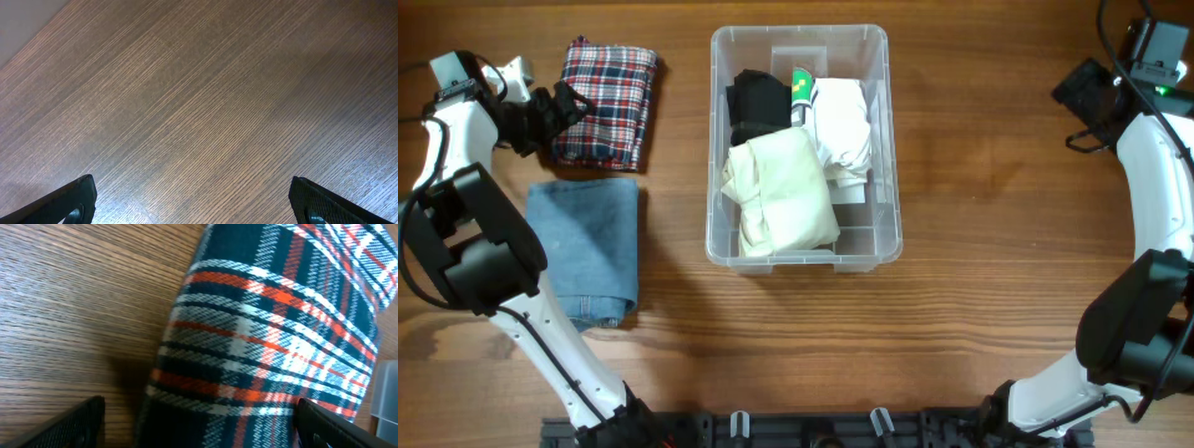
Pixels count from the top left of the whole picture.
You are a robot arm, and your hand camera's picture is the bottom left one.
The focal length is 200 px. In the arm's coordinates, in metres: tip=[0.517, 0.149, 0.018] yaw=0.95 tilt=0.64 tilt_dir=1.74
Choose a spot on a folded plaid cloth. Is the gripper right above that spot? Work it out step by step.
Folded plaid cloth: at (273, 317)
Spot straight below the gripper: (197, 408)
Gap right in the picture ≈ 0.020 m
Gap up in the picture ≈ 0.043 m
Picture right, in the arm's axes = (cos(yaw), sin(yaw)) = (cos(0.95), sin(0.95)) = (0.582, 0.813)
Picture up, in the arm's axes = (-sin(yaw), cos(yaw)) = (-0.813, 0.582)
Move = gap right × picture right + gap up × picture up = 0.020 × (0.582, 0.813) + 0.043 × (-0.813, 0.582) = (-0.023, 0.041) m
New position = tip + move = (0.517, 0.149) + (-0.023, 0.041) = (0.494, 0.190) m
Distance to move = √((-0.023)² + 0.041²) = 0.047 m
Lined up (within 0.02 m)? 0.047 ≥ 0.02, so no
